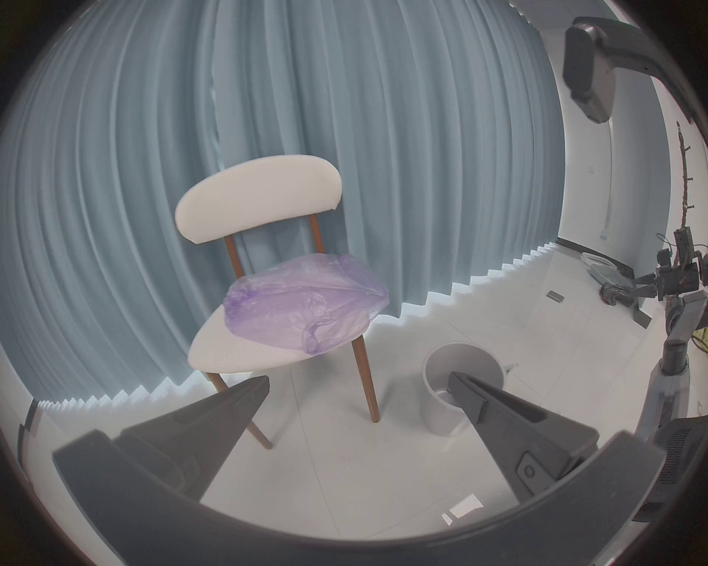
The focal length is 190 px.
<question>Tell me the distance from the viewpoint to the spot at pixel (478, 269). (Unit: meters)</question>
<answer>1.124m</answer>
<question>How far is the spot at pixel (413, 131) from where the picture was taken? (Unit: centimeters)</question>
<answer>61.1cm</answer>
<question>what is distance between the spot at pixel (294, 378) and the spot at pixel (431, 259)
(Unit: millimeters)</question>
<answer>866mm</answer>
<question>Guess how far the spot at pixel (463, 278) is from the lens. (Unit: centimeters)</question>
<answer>106.8cm</answer>
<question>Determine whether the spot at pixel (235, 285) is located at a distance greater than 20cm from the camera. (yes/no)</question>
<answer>Yes</answer>
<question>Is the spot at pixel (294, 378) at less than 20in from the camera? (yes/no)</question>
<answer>No</answer>
